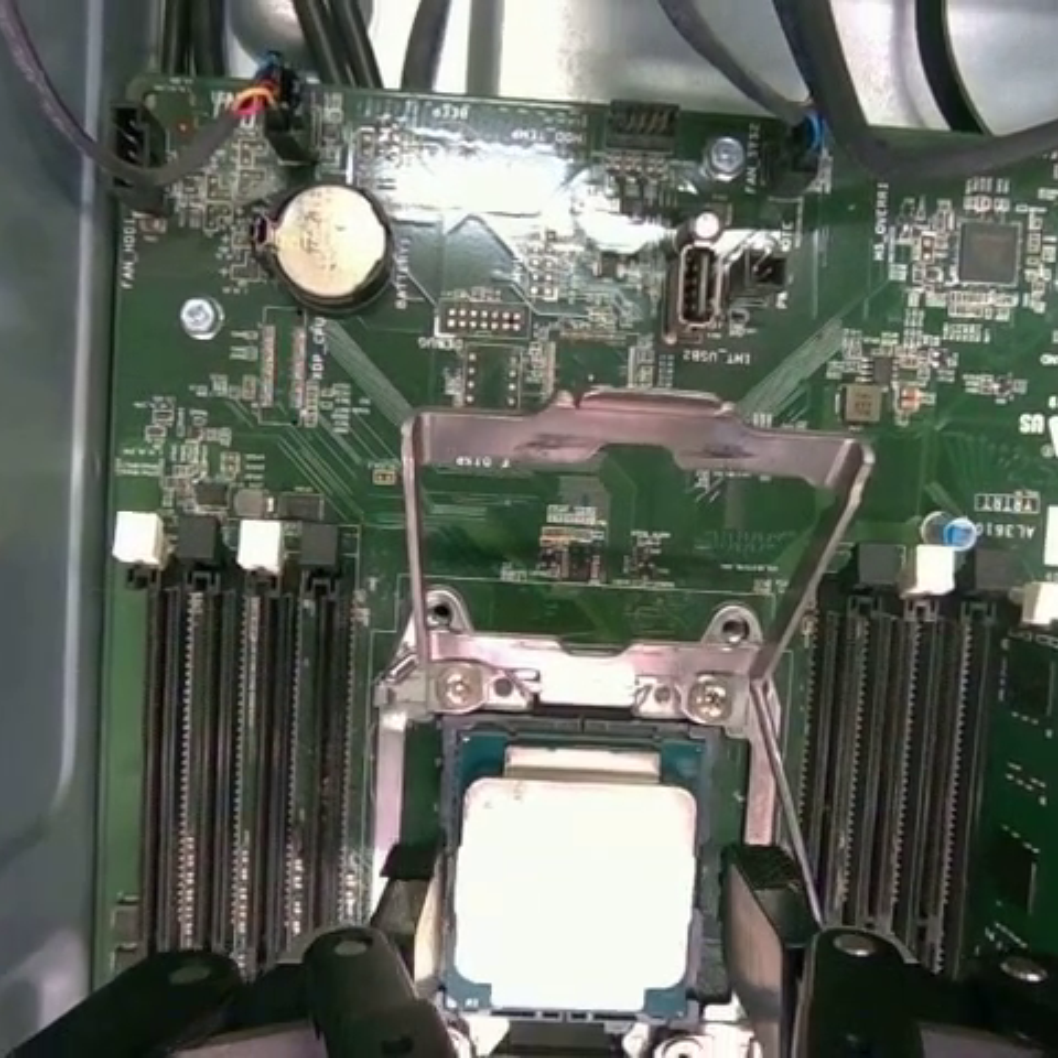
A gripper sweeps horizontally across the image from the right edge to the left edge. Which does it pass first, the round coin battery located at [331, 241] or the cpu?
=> The cpu.
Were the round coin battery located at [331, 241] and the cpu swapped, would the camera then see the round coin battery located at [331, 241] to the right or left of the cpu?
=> Right.
